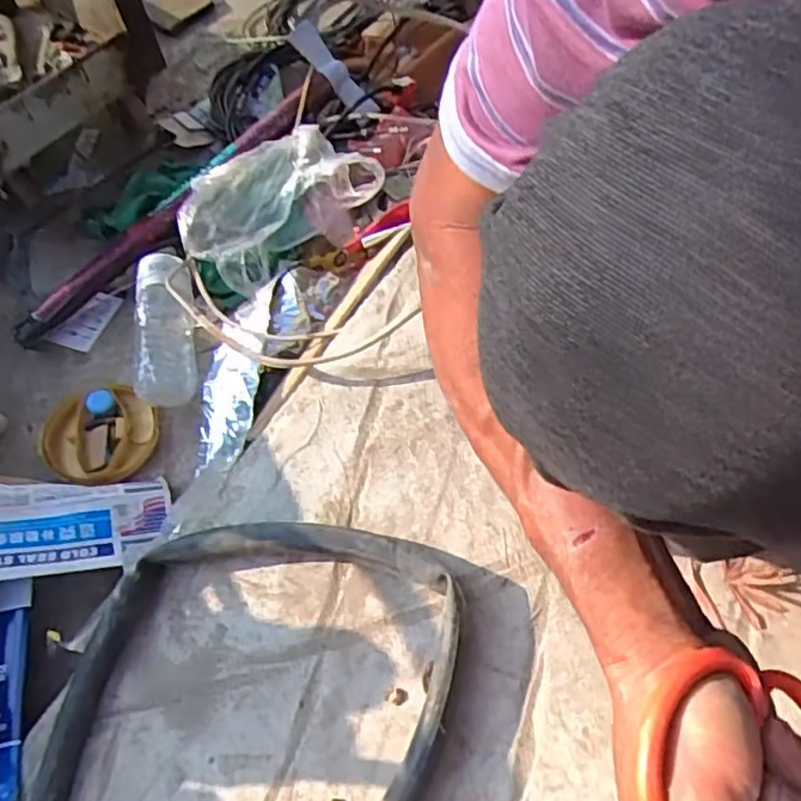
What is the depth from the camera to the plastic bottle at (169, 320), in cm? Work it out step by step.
Edge pixels: (167, 251), (165, 407)
True size parallel to the image plane: about 18.8 cm
Size in the image = sqrt((167 - 165)^2 + (407 - 251)^2) = 156 px
Focal length: about 710 px
Distance = focal length * true size / size in the image = 710 * 18.8 / 156 = 85.6 cm
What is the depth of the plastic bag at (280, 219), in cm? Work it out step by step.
Edge pixels: (188, 256), (364, 155)
True size parallel to the image plane: about 25.5 cm
Size in the image = sqrt((364 - 188)^2 + (256 - 155)^2) = 203 px
Distance = focal length * true size / size in the image = 710 * 25.5 / 203 = 89.2 cm
